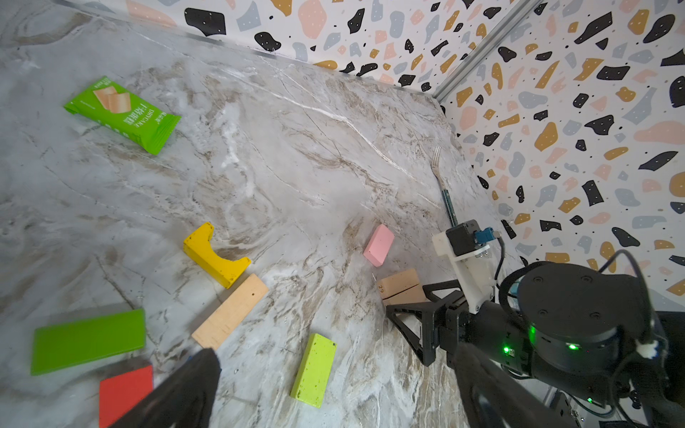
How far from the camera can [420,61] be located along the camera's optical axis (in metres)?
0.632

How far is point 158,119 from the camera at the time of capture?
26.6 cm

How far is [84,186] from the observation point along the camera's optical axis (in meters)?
0.225

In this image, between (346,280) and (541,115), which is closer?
(346,280)

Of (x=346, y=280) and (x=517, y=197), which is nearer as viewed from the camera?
(x=346, y=280)

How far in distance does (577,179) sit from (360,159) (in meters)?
0.553

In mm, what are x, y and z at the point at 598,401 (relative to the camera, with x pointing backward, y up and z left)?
(-193, -133, -210)

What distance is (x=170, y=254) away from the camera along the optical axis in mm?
240

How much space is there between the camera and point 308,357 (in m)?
0.256

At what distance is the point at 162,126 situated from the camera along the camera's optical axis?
0.877 feet

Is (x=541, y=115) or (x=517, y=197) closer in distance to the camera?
(x=541, y=115)

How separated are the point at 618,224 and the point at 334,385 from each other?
2.329ft

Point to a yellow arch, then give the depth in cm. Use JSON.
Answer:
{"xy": [212, 257], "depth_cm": 23.2}

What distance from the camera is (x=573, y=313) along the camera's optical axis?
167 millimetres

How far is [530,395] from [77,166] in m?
0.355

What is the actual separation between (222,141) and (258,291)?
192 millimetres

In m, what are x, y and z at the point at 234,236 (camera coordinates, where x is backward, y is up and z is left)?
(-0.278, -0.013, 0.120)

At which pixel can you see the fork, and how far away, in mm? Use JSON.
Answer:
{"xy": [444, 190], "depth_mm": 541}

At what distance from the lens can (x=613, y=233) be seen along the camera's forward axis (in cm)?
54.9

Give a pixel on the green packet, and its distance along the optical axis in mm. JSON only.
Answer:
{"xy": [122, 112], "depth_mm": 252}
